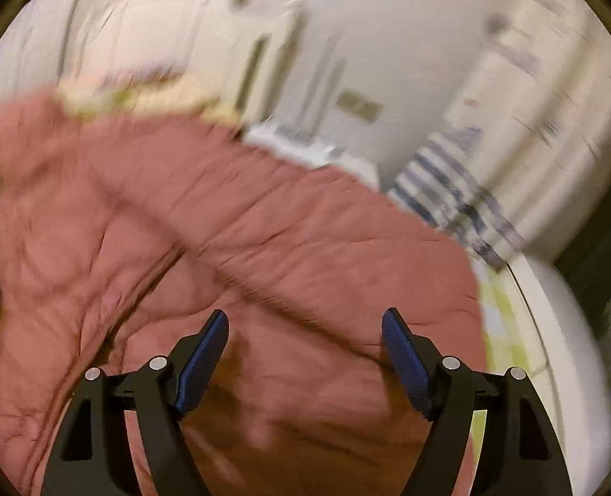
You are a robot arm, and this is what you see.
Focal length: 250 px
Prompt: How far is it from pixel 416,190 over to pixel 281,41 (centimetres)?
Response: 75 centimetres

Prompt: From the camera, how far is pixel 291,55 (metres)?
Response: 0.79 metres

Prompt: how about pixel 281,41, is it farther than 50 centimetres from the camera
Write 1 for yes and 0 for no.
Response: 1

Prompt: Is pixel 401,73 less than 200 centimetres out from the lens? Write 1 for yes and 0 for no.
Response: 1

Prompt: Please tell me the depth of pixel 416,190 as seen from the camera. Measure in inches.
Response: 27 inches

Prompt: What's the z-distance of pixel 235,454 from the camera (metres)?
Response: 0.08 metres

